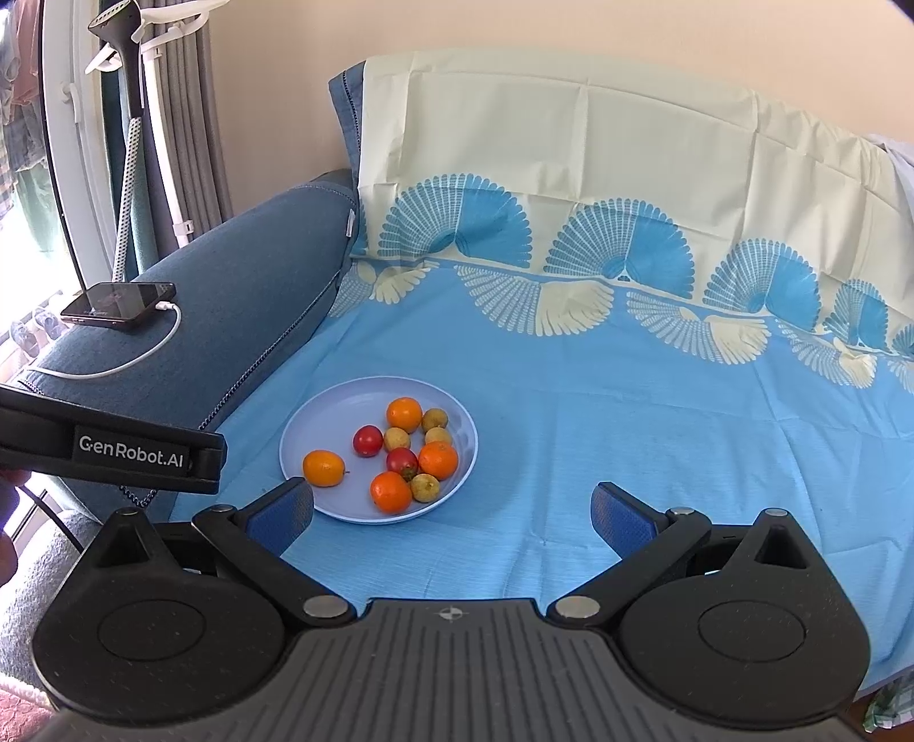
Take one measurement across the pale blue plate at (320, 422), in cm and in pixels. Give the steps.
True span: about 19.4 cm
Opposite edges: (278, 450), (478, 450)
Span in pixels = 478 - 278 = 200 px
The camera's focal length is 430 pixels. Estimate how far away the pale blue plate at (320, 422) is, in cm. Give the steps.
Distance from the camera = focal length * true span / span in pixels = 430 * 19.4 / 200 = 41.7 cm
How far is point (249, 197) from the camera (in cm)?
94.9
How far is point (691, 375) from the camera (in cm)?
52.0
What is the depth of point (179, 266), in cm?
42.1
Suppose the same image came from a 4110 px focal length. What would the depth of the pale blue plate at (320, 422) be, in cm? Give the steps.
Distance from the camera = focal length * true span / span in pixels = 4110 * 19.4 / 200 = 398.7 cm
